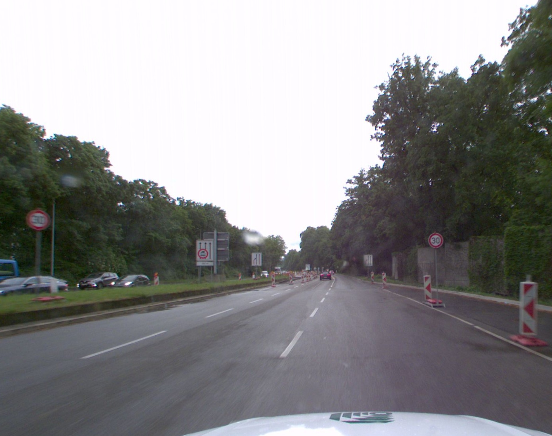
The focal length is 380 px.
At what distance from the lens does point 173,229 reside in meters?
60.7

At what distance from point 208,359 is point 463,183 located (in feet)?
84.2

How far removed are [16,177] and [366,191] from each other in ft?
138

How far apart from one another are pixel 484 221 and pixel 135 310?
25753mm

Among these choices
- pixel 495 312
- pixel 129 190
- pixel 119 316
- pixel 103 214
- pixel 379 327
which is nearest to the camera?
pixel 379 327

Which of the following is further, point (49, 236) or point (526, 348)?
point (49, 236)

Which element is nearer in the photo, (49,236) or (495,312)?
(495,312)

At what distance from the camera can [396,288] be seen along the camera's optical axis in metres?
28.8

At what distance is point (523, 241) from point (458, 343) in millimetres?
15296

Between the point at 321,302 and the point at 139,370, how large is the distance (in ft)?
40.9

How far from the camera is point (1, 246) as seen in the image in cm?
4073

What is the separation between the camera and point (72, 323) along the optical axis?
498 inches

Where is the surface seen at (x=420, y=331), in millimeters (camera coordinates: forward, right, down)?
(8711, 3575, 2734)

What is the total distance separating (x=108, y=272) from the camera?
4968 centimetres

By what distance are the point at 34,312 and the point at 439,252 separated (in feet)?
98.3

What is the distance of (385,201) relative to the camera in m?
35.0

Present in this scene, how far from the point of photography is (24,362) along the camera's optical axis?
24.0ft

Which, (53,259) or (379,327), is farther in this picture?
(53,259)

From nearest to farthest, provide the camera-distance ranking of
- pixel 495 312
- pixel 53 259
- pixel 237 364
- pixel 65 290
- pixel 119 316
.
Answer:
pixel 237 364
pixel 495 312
pixel 119 316
pixel 65 290
pixel 53 259

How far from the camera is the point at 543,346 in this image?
20.5 feet

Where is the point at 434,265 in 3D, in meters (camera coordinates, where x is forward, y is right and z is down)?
(33.14, 14.78, 4.25)

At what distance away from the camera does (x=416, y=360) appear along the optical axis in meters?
5.83

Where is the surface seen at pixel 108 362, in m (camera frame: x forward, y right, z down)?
(6.96, -2.73, 2.45)
